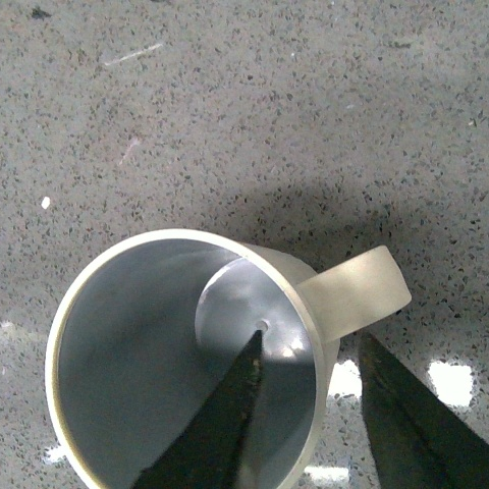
from the fingertips, is the mug at pixel (154, 320) under 1.4 inches away
no
